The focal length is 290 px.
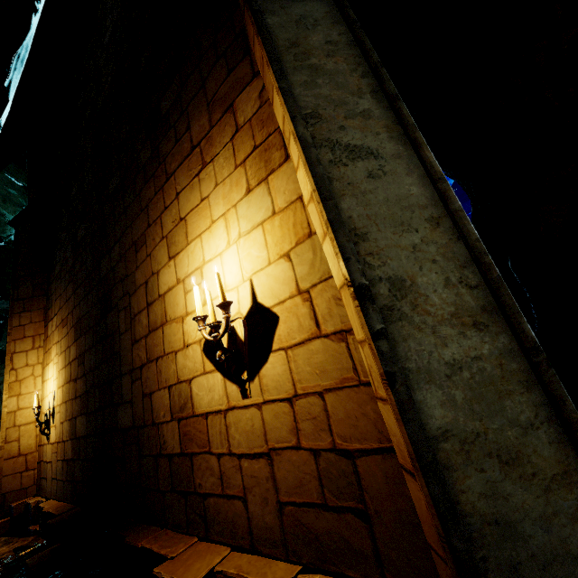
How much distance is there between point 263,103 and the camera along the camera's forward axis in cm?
246

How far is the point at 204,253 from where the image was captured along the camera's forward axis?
2.84 metres

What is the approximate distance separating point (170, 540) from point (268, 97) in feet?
13.0

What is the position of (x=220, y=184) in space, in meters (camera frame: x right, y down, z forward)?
(-0.65, -1.00, 2.76)

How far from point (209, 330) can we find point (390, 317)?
5.71ft

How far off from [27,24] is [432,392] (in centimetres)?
550

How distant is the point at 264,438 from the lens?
2109 mm

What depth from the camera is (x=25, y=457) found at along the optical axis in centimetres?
644

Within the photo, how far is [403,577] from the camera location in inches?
56.1

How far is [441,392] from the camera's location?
1.32 metres

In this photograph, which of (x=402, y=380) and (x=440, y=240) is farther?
(x=440, y=240)

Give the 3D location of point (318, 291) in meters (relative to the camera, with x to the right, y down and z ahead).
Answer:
(0.19, 0.01, 1.92)

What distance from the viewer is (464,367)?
137 cm

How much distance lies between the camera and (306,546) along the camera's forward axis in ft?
5.91

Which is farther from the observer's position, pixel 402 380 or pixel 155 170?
pixel 155 170

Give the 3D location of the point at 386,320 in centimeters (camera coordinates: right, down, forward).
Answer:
(48, 15, 143)

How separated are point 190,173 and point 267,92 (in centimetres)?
122

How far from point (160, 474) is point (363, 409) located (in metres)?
2.57

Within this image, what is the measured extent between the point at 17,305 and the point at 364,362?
9.26 metres

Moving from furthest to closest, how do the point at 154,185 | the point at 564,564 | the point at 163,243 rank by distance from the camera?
the point at 154,185, the point at 163,243, the point at 564,564

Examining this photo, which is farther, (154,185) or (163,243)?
(154,185)

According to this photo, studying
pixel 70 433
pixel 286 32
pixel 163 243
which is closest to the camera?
pixel 286 32

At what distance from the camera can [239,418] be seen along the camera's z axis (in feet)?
7.50
